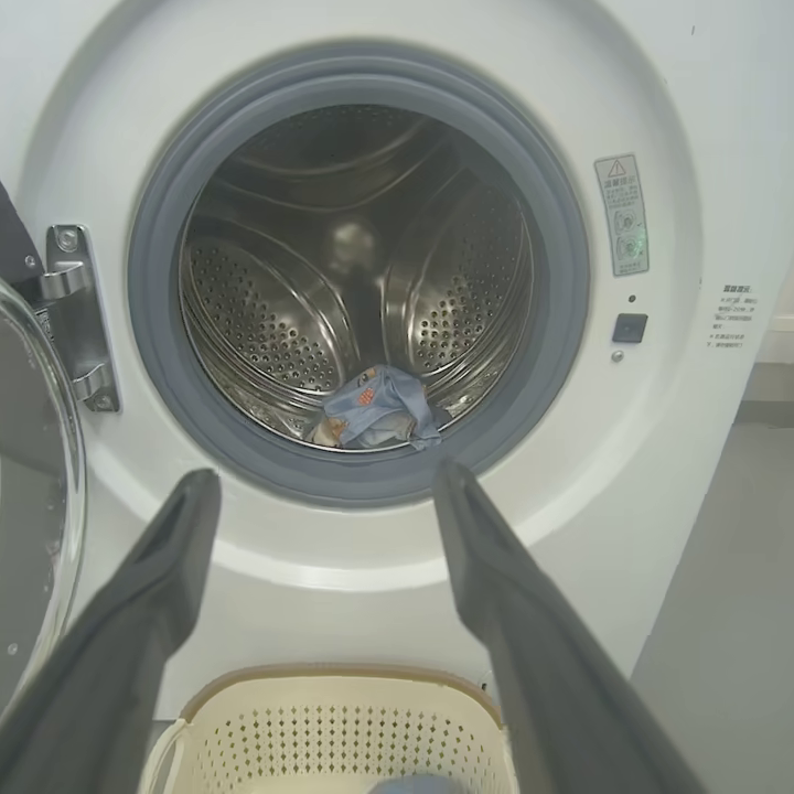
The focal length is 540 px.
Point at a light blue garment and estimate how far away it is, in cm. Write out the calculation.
Location: (373, 409)
Edges: (323, 406), (429, 407)
Span in pixels = √((429 − 323)² + (407 − 406)²) = 106 px
Real span ≈ 10.8 cm
Distance from the camera = focal length × real span ÷ span in pixels = 540 × 10.8 ÷ 106 = 55.0 cm
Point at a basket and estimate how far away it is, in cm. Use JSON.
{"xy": [290, 729], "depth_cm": 53.4}
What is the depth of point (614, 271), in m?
0.40
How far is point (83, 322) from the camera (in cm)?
40.6
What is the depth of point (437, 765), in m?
0.53
